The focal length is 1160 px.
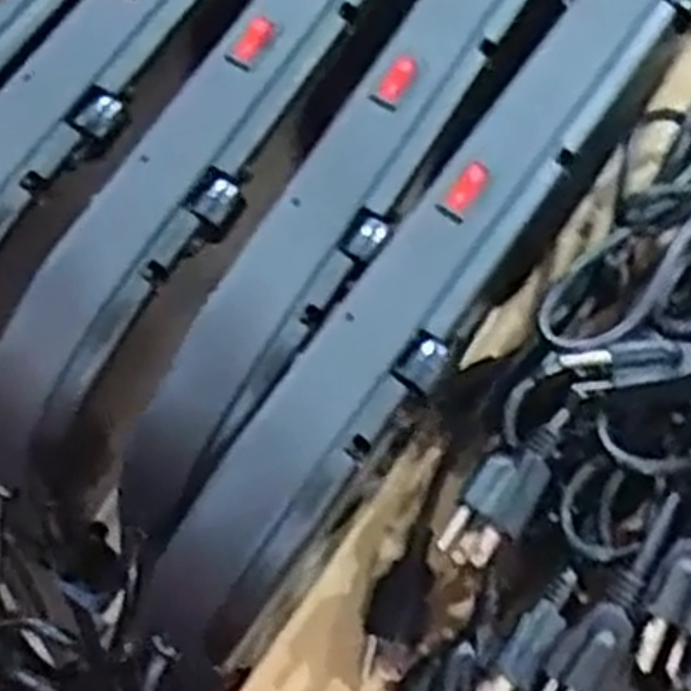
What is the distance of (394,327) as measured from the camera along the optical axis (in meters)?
0.453

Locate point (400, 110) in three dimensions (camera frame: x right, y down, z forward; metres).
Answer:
(0.023, -0.101, 0.496)

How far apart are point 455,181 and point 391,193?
0.091 ft

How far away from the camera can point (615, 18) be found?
0.520 meters

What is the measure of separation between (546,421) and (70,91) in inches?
9.71

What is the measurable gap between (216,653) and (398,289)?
16.1 cm

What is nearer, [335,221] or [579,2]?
[335,221]

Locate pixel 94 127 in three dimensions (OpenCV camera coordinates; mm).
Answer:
(-109, -94, 497)

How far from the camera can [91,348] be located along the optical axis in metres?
0.463

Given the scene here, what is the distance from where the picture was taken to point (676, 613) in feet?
1.460

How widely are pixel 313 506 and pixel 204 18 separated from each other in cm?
23.0

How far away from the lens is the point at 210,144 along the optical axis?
48.5 cm

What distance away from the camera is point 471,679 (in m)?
0.475

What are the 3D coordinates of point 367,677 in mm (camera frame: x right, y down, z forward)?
(9, 146, 517)

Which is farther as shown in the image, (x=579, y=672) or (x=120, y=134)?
(x=120, y=134)

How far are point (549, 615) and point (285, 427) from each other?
0.135 metres

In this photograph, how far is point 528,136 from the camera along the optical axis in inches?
19.23

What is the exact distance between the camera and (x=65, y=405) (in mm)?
476

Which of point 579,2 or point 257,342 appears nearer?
point 257,342

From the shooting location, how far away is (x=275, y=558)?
430mm

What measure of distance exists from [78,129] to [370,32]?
0.138m
